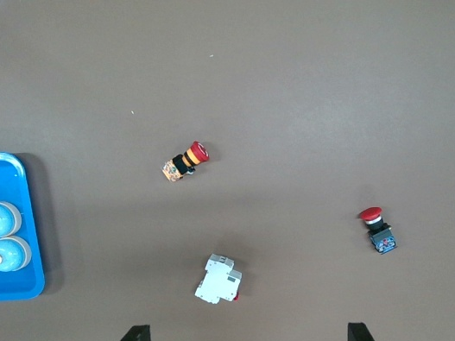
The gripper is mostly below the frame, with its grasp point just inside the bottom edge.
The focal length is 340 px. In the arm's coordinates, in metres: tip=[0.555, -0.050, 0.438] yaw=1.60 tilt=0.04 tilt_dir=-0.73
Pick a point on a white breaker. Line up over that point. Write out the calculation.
White breaker: at (220, 282)
Spot straight below the gripper: (270, 205)
Offset right in the image ≈ -0.088 m
Offset up in the image ≈ -0.130 m
Image right, in the arm's axes = (cos(yaw), sin(yaw)) = (cos(1.60), sin(1.60)) = (-0.029, 1.000)
Image up, in the arm's axes = (-sin(yaw), cos(yaw)) = (-1.000, -0.029)
Move = offset right × image right + offset up × image up = -0.088 × (-0.029, 1.000) + (-0.130) × (-1.000, -0.029) = (0.133, -0.084) m
Target = tip + move = (0.555, -0.050) + (0.133, -0.084) = (0.688, -0.134) m
Length of the move = √(0.133² + (-0.084)²) = 0.157 m
Already lined up (within 0.02 m)? 0.157 ≥ 0.02, so no
